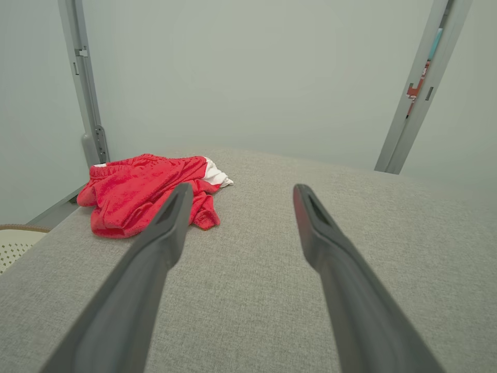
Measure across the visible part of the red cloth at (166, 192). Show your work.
Real span ≈ 18.4 cm
Endpoints: (77, 201), (219, 187)
Span in pixels = √((219 - 77)² + (201 - 187)²) = 143 px
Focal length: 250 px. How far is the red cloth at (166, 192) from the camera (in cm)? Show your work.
Depth = focal length · real span / span in pixels = 250 · 18.4 / 143 = 32.2 cm
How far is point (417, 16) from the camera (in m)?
0.572
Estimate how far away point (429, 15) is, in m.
0.565
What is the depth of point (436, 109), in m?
0.647
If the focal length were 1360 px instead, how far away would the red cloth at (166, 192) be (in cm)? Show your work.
Depth = focal length · real span / span in pixels = 1360 · 18.4 / 143 = 175.0 cm
